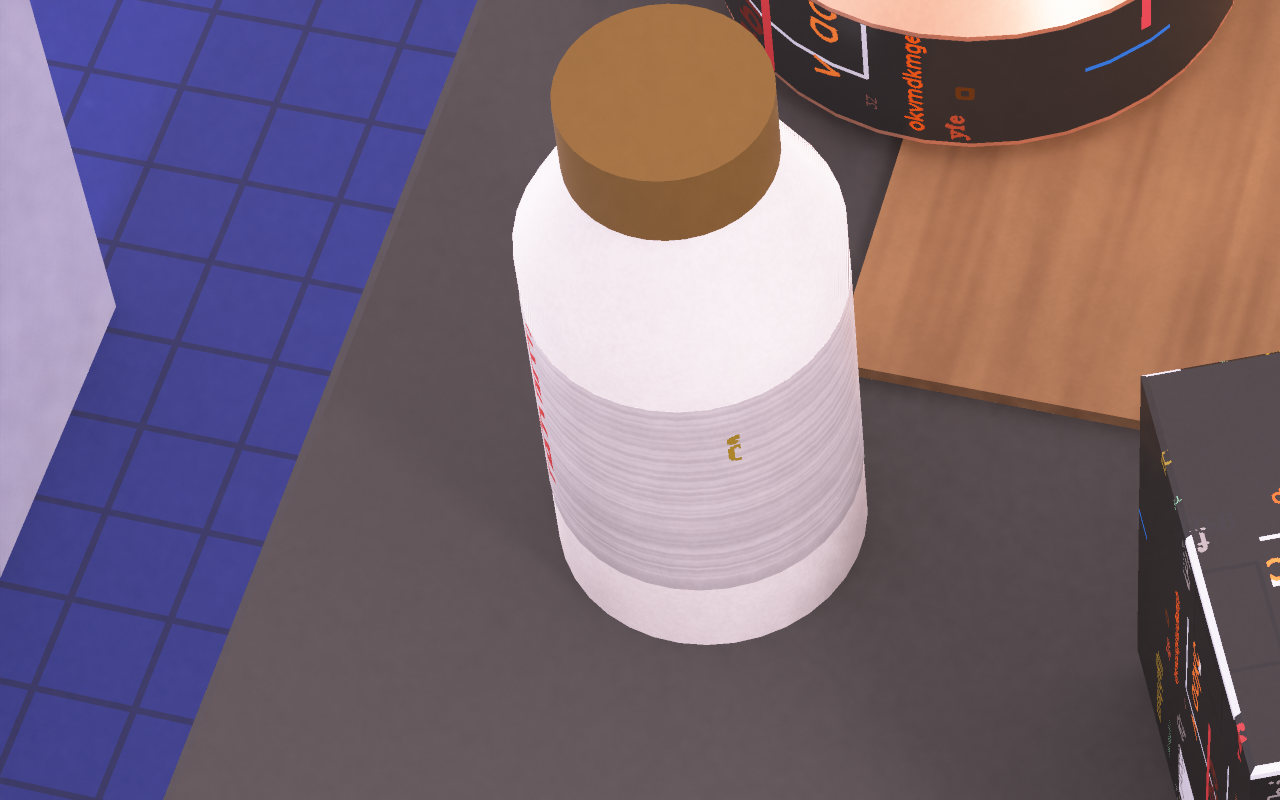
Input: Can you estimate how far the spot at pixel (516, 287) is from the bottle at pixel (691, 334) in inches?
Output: Close to 4.1 inches.
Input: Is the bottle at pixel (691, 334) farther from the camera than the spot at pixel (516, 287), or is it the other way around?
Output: The spot at pixel (516, 287), it's more distant.
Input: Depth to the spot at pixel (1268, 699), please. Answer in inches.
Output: It's about 24.3 inches away.
